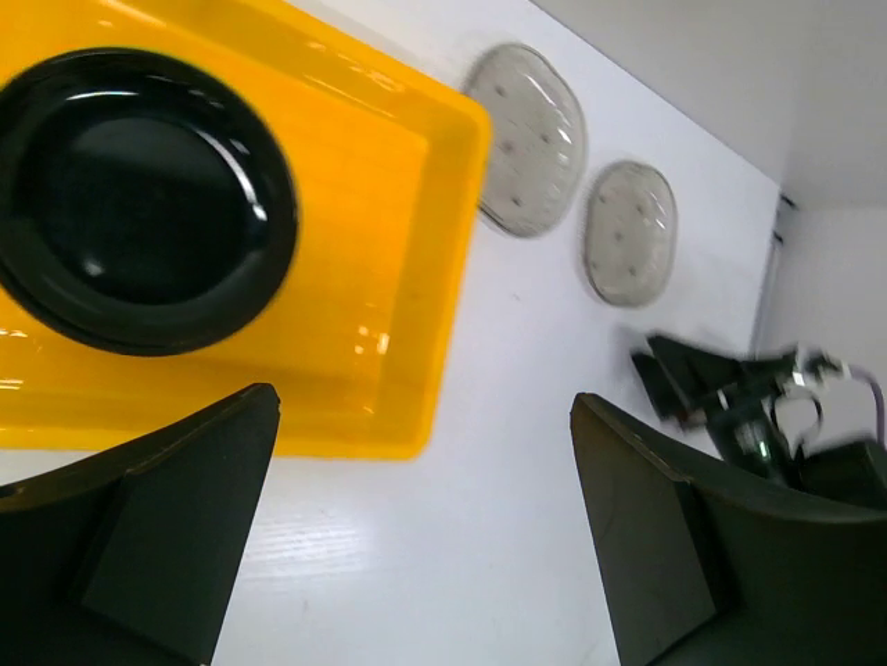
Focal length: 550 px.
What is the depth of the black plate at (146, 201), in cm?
27.1
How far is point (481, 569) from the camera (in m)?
0.51
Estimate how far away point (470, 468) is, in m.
0.49
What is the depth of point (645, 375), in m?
0.59
